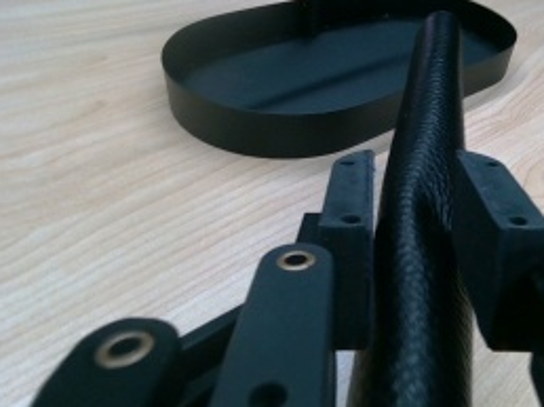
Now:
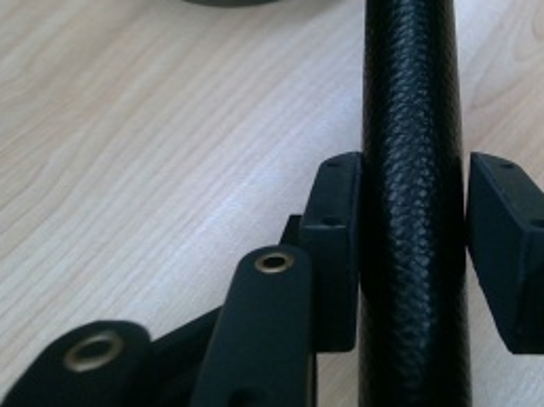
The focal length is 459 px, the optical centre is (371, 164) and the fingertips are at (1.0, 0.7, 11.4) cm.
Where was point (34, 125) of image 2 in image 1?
[31, 205]
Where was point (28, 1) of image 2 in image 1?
[75, 121]
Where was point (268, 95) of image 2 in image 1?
[263, 221]
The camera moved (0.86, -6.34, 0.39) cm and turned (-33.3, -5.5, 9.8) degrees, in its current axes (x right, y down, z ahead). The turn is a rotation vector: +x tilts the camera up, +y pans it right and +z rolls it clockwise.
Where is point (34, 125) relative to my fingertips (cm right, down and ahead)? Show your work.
Match in image 1: (31, 205)
Lens distortion: small
Without the rotation = (31, 205) rotated by (33.3, 5.5, -9.8) degrees = (59, -14)
Disparity in y = -14 - 125 = -139 px
Pixels from centre = -14 - 164 = -178 px
Depth = (focal length * move down - pixels from centre * move ahead) / disparity = (459 * (-6.34) - (-178) * 0.39) / (-139) = (-2910.06 - (-69.42)) / (-139) = -2840.64 / (-139) = 20.4 cm
Right of the camera = (x - centre x) * depth / focal length = (34 - 371) * 20.4 / 459 = -15.0 cm
Down from the camera = (y - centre y) * depth / focal length = (125 - 164) * 20.4 / 459 = -1.7 cm
From the fingertips = (right, down, depth) - fingertips = (-15.0, -1.7, 20.4) - (1.0, 0.7, 11.4) = (-16.0, -2.4, 9.0) cm
Between the fingers? no
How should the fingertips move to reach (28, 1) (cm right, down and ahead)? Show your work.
Match in image 1: (75, 121)
Lens distortion: small
Without the rotation = (75, 121) rotated by (33.3, 5.5, -9.8) degrees = (50, -123)
Disparity in y = -123 - 1 = -124 px
Pixels from centre = -123 - 164 = -287 px
Depth = (focal length * move down - pixels from centre * move ahead) / disparity = (459 * (-6.34) - (-287) * 0.39) / (-124) = (-2910.06 - (-111.93)) / (-124) = -2798.13 / (-124) = 22.6 cm
Right of the camera: about -17.1 cm
Down from the camera: about -8.2 cm
From the fingertips = (right, down, depth) - fingertips = (-17.1, -8.2, 22.6) - (1.0, 0.7, 11.4) = (-18.1, -8.9, 11.2) cm
Between the fingers? no
